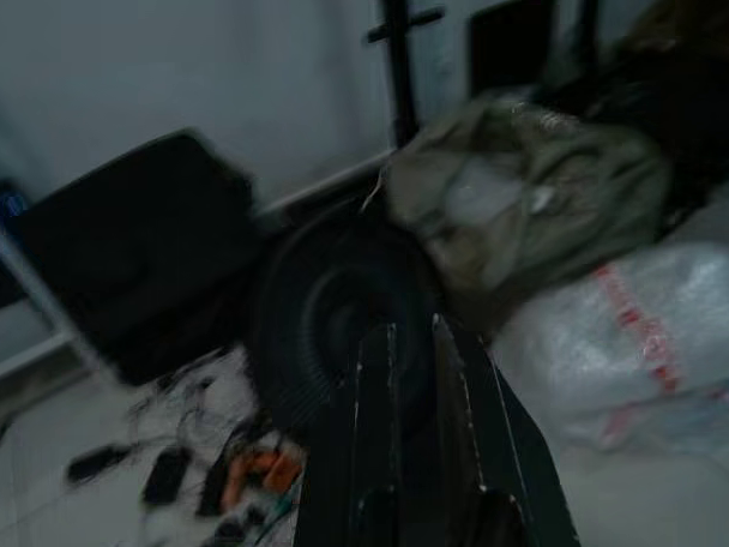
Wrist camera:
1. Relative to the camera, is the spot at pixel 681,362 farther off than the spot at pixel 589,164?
no
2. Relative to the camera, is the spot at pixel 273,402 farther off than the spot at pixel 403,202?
no
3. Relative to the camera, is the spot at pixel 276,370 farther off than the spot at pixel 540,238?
no
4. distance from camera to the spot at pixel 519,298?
Looks like 35.8 in.
